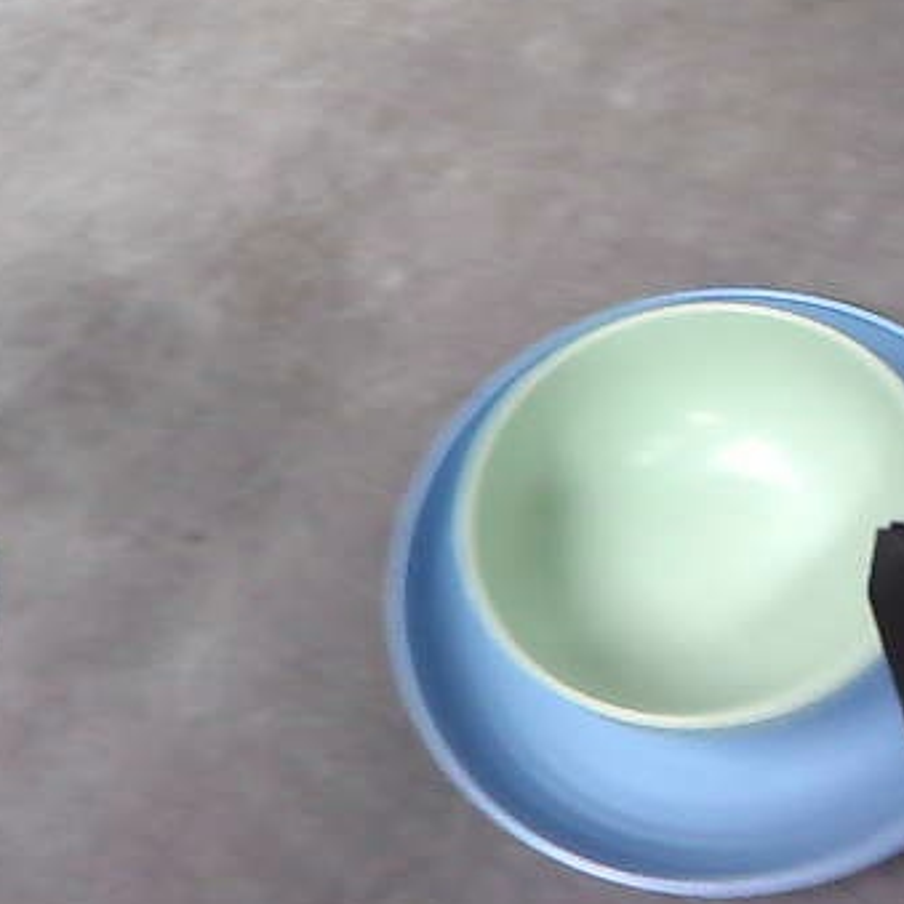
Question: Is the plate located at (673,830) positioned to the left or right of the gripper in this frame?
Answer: Right.

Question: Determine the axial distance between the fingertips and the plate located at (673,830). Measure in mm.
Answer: 155 millimeters.

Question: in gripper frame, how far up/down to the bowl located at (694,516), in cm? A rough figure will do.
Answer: Down: 15 centimeters.

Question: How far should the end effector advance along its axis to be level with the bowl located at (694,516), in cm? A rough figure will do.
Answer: 24 centimeters.

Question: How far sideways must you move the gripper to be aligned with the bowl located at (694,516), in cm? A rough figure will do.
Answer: Right: 9 centimeters.

